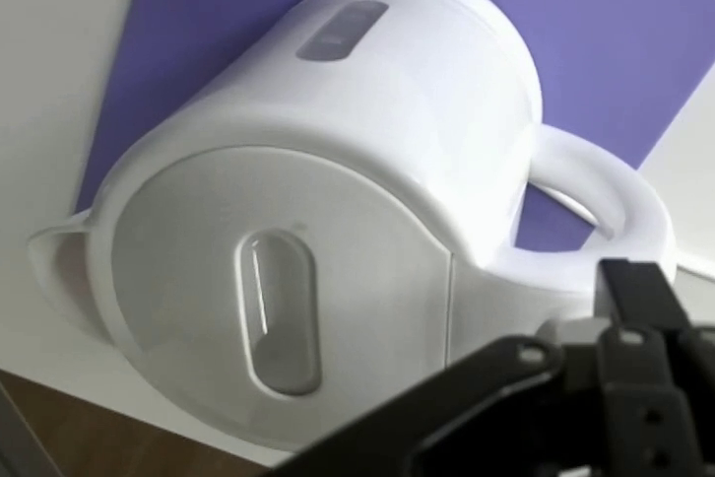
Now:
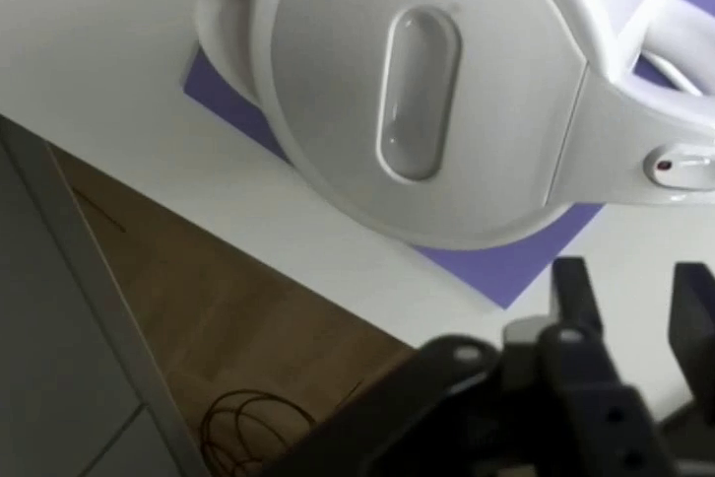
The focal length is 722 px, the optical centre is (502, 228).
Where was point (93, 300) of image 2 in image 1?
[9, 458]
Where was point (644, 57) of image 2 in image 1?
[533, 190]
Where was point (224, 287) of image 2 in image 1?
hidden
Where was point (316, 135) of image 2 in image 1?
[176, 363]
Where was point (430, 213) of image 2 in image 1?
[315, 425]
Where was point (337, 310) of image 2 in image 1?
hidden
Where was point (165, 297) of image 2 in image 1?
[91, 441]
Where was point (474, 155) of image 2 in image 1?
[350, 364]
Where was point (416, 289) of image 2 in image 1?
hidden
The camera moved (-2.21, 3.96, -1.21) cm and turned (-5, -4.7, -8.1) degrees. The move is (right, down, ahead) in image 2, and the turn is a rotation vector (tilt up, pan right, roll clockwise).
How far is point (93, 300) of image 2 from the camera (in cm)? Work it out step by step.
In image 1: (9, 458)
Lens distortion: small
Without the rotation = (9, 458) rotated by (5, 4.7, 8.1) degrees = (79, 319)
Parallax in y = 319 - 300 = 19 px
Pixels from centre = 319 - 228 = 91 px
Depth = (focal length · move down - pixels from centre · move ahead) / parallax = (722 · 3.96 - 91 · (-1.21)) / 19 = (2859.12 - (-110.11)) / 19 = 2969.23 / 19 = 156.3 cm
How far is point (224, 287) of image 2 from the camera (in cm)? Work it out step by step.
In image 1: hidden, so can't triangulate
Depth ≈ 163.1 cm
